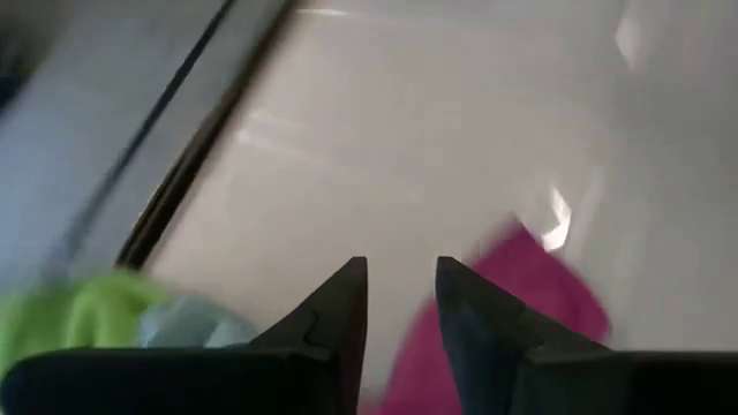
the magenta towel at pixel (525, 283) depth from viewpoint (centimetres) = 30
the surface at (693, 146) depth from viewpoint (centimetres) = 31
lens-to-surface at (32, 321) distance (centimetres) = 31
